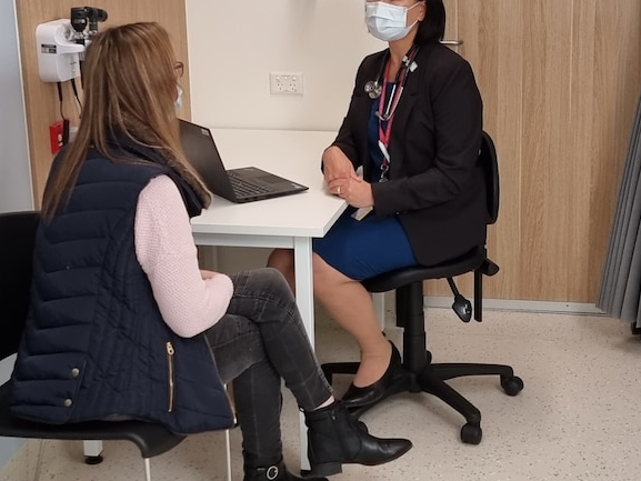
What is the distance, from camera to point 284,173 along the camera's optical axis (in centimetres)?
309

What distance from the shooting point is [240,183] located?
2.88m

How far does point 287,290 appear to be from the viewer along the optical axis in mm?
2440

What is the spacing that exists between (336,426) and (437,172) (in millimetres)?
730

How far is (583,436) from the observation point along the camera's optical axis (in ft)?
9.78

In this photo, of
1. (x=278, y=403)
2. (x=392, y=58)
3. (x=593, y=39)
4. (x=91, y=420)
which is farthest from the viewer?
(x=593, y=39)

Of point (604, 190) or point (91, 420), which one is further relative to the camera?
point (604, 190)

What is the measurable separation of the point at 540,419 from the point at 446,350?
22.0 inches

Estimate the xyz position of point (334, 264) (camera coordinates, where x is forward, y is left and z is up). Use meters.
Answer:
(2.92, -0.04, -0.07)

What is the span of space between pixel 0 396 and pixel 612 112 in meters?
2.29

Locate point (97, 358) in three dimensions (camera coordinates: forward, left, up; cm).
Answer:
(208, 43, -23)

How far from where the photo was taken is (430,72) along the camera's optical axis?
287 centimetres

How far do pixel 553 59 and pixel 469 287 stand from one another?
88cm

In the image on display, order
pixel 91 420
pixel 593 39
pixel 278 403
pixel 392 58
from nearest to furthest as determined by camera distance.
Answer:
pixel 91 420
pixel 278 403
pixel 392 58
pixel 593 39

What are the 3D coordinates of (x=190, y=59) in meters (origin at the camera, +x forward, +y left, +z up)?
(3.84, 0.46, 0.65)

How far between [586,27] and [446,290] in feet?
3.46

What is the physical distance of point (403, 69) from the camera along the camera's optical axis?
2.96 meters

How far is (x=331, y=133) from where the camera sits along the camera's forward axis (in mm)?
3677

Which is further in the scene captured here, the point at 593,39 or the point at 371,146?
the point at 593,39

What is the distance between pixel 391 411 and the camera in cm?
317

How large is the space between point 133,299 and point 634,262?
1927 mm

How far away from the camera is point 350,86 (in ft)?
12.1

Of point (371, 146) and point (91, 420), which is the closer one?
point (91, 420)
